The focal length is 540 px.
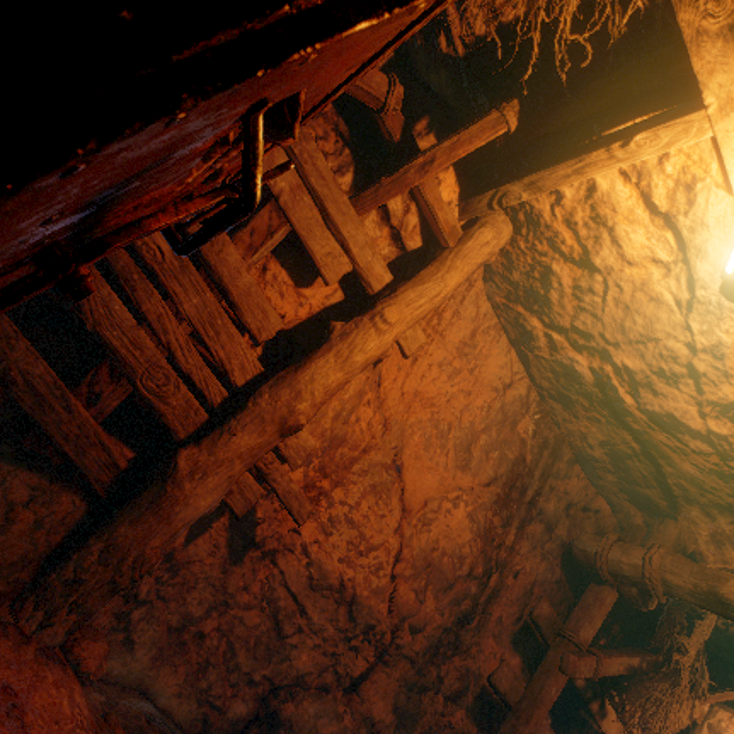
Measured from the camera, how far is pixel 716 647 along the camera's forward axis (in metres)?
6.31

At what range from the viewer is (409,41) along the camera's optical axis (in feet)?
14.0

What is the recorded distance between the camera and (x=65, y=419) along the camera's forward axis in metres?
3.00

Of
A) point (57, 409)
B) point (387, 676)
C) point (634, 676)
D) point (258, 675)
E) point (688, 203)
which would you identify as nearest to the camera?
point (57, 409)

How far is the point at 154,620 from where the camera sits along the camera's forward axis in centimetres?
373

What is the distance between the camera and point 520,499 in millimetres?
5697

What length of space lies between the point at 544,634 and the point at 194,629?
10.7 ft

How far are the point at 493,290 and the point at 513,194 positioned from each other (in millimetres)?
1471

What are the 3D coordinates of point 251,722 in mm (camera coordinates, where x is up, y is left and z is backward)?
(-2726, 894, -4144)

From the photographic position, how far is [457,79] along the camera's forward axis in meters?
4.18

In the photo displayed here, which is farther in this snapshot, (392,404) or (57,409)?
(392,404)

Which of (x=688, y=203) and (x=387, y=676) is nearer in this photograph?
(x=688, y=203)

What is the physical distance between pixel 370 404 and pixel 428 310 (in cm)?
99

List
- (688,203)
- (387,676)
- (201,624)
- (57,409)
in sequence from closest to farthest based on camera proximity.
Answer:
(57,409) < (688,203) < (201,624) < (387,676)

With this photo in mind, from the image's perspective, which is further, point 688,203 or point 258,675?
point 258,675

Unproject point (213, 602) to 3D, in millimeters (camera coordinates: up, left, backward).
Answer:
(-1744, 1144, -4008)

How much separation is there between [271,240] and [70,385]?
1.61 m

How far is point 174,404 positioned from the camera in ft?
11.0

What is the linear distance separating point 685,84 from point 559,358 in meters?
2.59

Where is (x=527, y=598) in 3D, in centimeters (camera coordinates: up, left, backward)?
(-241, -165, -573)

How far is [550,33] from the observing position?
3.56m

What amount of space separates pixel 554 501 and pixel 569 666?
5.31ft

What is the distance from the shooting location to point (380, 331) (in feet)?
12.6
